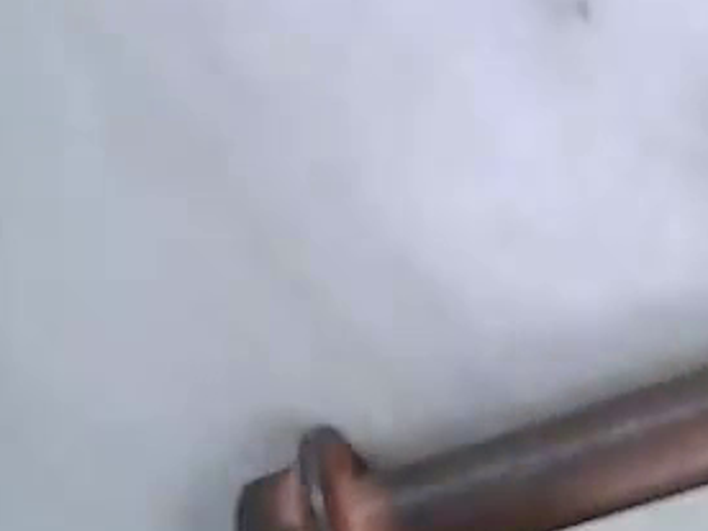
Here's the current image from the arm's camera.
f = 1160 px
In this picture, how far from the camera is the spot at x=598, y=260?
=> 0.114 m.
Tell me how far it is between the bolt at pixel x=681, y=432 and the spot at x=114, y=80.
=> Just about 0.065 m.
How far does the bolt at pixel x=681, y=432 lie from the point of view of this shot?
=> Depth: 0.114 m.
